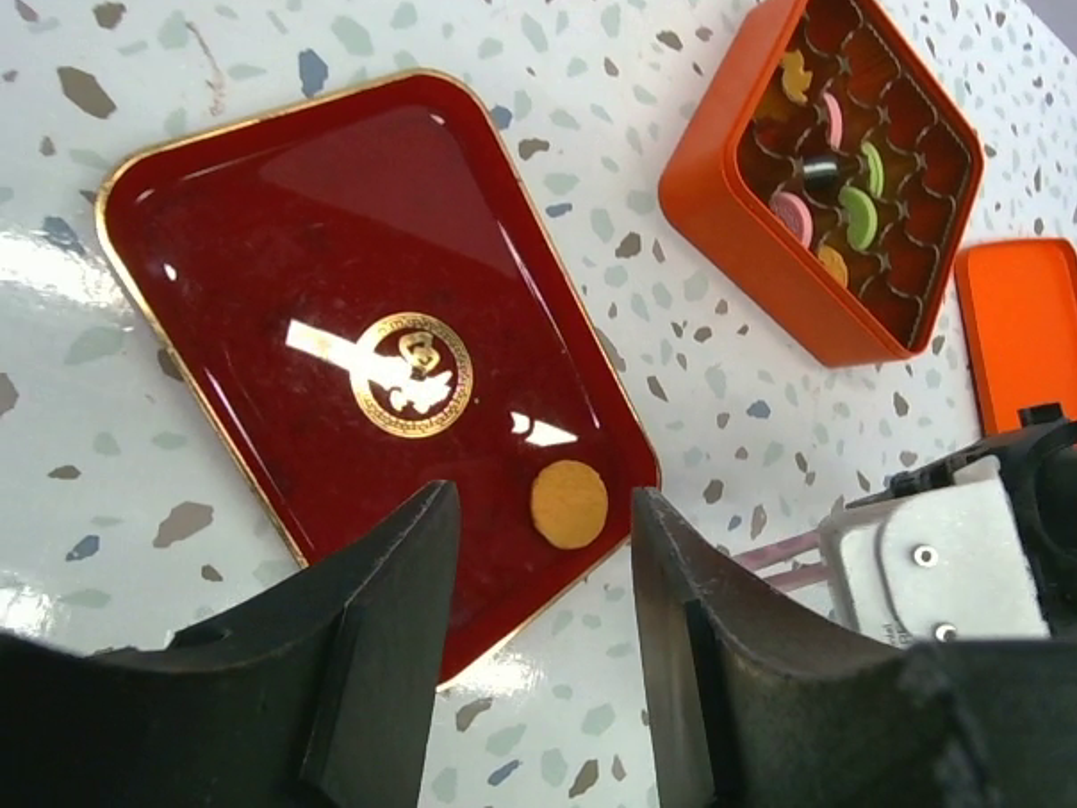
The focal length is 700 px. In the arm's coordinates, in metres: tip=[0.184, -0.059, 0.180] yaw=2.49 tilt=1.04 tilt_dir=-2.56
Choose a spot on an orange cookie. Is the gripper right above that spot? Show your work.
Orange cookie: pixel (567, 491)
Where the gripper would land: (358, 481)
Offset right in the picture ≈ 0.098 m
Offset up in the picture ≈ -0.005 m
Picture right, in the arm's axes = (cos(yaw), sin(yaw)) = (cos(2.49), sin(2.49)) = (-0.795, 0.606)
Picture up, in the arm's axes = (-sin(yaw), cos(yaw)) = (-0.606, -0.795)
Move = offset right × picture right + offset up × picture up = 0.098 × (-0.795, 0.606) + (-0.005) × (-0.606, -0.795) = (-0.075, 0.063) m
Goal = tip + move = (0.184, -0.059) + (-0.075, 0.063) = (0.109, 0.004) m
Distance to move = √((-0.075)² + 0.063²) = 0.098 m
Lined up (within 0.02 m)? 0.098 ≥ 0.02, so no
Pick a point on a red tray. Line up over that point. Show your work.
Red tray: pixel (314, 241)
Where the gripper would land: (358, 481)
Offset right in the picture ≈ -0.022 m
Offset up in the picture ≈ 0.101 m
Picture right, in the arm's axes = (cos(yaw), sin(yaw)) = (cos(2.49), sin(2.49)) = (-0.795, 0.606)
Picture up, in the arm's axes = (-sin(yaw), cos(yaw)) = (-0.606, -0.795)
Move = offset right × picture right + offset up × picture up = -0.022 × (-0.795, 0.606) + 0.101 × (-0.606, -0.795) = (-0.044, -0.094) m
Goal = tip + move = (0.184, -0.059) + (-0.044, -0.094) = (0.140, -0.153) m
Distance to move = √((-0.044)² + (-0.094)²) = 0.104 m
Already lined up (within 0.02 m)? 0.104 ≥ 0.02, so no
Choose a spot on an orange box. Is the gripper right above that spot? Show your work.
Orange box: pixel (719, 179)
Where the gripper would land: (358, 481)
Offset right in the picture ≈ 0.164 m
Offset up in the picture ≈ 0.153 m
Picture right, in the arm's axes = (cos(yaw), sin(yaw)) = (cos(2.49), sin(2.49)) = (-0.795, 0.606)
Picture up, in the arm's axes = (-sin(yaw), cos(yaw)) = (-0.606, -0.795)
Move = offset right × picture right + offset up × picture up = 0.164 × (-0.795, 0.606) + 0.153 × (-0.606, -0.795) = (-0.223, -0.022) m
Goal = tip + move = (0.184, -0.059) + (-0.223, -0.022) = (-0.039, -0.081) m
Distance to move = √((-0.223)² + (-0.022)²) = 0.224 m
Lined up (within 0.02 m)? 0.224 ≥ 0.02, so no
